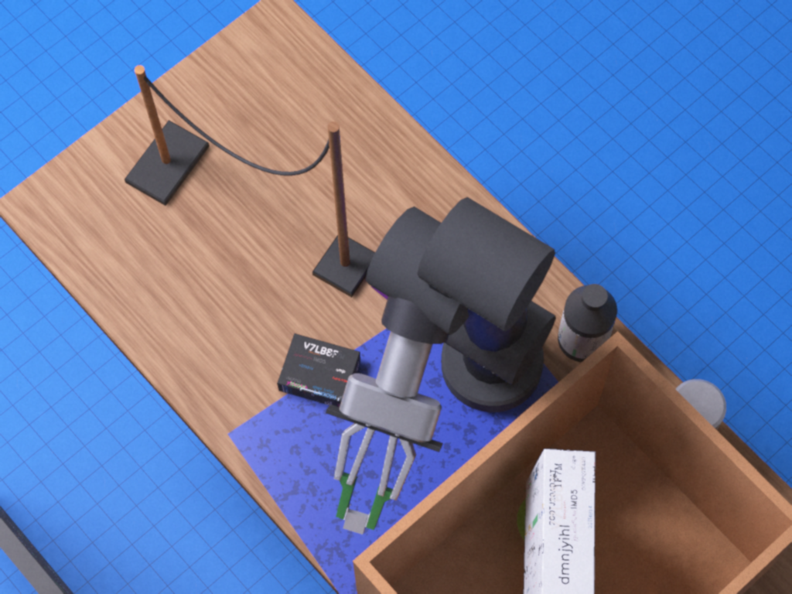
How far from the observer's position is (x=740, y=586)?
1811mm

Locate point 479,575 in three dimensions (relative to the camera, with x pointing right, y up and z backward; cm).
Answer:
(10.1, -33.6, -203.7)

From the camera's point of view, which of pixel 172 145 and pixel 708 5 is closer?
pixel 172 145

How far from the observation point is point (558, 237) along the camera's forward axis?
311.8cm

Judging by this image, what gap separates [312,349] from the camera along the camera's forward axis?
6.941 feet

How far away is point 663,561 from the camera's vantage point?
204.2cm

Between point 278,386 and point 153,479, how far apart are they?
0.910 m

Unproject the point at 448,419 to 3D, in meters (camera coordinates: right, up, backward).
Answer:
(0.066, -0.154, -2.113)

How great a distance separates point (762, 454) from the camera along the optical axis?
2.961 metres

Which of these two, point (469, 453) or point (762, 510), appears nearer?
point (762, 510)

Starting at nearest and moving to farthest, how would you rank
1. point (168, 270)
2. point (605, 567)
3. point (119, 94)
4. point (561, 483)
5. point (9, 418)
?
1. point (561, 483)
2. point (605, 567)
3. point (168, 270)
4. point (9, 418)
5. point (119, 94)

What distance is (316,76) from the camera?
2.296m

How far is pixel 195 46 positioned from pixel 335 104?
106.4 centimetres

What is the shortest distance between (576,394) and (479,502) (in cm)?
18.9

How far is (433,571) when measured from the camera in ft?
6.689

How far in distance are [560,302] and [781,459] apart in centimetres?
95.5

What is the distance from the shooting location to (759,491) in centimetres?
185.6
